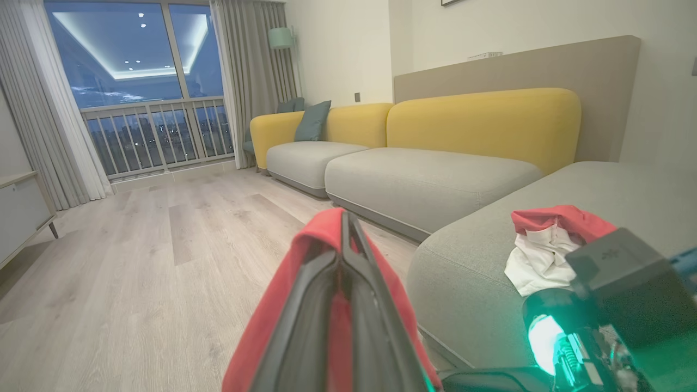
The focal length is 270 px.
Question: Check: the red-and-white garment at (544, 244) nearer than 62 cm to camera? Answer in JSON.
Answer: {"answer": true}

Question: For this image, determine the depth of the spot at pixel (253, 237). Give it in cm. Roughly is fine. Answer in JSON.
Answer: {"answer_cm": 162}

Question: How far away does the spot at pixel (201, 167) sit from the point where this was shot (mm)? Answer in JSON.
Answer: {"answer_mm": 3578}

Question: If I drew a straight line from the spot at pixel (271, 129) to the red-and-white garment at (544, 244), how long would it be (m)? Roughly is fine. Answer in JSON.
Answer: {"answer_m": 2.93}

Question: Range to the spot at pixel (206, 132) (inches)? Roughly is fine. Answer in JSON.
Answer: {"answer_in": 151}

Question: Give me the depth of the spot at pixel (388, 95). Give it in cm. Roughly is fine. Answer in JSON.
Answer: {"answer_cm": 263}

